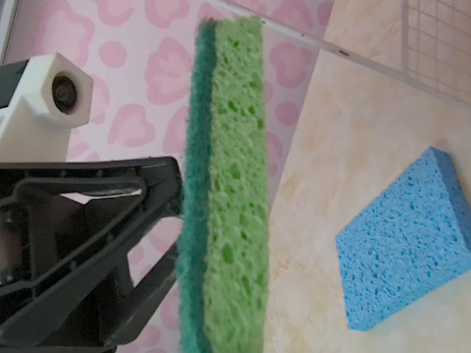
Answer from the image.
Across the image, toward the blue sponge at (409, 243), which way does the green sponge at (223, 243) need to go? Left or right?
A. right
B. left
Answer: A
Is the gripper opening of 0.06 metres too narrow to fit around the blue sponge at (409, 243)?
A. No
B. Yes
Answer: B
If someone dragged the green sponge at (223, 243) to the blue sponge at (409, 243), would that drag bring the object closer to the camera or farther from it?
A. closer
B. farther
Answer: B
